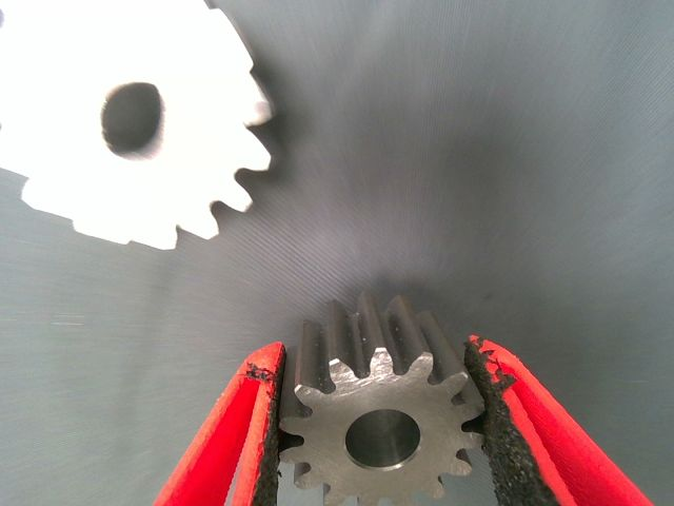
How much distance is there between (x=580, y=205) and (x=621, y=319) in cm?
4.1

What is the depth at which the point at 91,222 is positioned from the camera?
0.257ft

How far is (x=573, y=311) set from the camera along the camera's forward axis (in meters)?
0.125

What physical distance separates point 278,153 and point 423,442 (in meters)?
0.076

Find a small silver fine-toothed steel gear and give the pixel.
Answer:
[378,416]

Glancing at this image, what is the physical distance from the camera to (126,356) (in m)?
0.118

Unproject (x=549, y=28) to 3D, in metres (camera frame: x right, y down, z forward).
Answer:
(0.055, -0.058, 0.107)

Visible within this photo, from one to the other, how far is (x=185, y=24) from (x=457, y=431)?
0.092 metres

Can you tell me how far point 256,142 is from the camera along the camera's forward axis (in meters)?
0.080

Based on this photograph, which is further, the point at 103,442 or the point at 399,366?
the point at 103,442

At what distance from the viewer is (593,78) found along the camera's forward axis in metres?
0.110

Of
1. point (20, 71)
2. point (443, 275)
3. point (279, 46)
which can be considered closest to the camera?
point (20, 71)

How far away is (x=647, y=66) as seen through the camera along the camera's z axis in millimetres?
111

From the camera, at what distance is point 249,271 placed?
11.5 centimetres

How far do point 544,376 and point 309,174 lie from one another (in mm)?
99

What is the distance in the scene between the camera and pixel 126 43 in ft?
0.241

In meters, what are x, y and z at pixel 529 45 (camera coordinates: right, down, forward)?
(0.050, -0.054, 0.107)

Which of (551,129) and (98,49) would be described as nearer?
(98,49)
